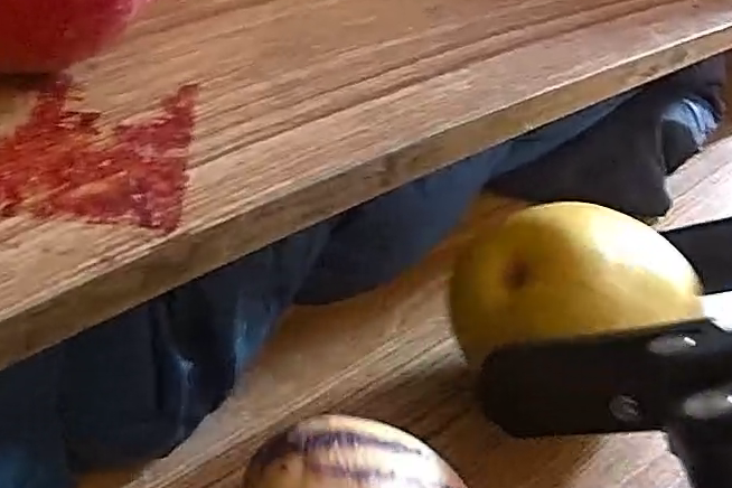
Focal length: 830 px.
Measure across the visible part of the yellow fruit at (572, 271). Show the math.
Physical size: about 5.3 cm
Opposite edges: (447, 298), (675, 249)
Size in the image = sqrt((675 - 447)^2 + (298 - 249)^2) = 233 px
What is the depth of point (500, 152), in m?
0.236
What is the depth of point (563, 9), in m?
0.203
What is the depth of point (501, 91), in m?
0.174
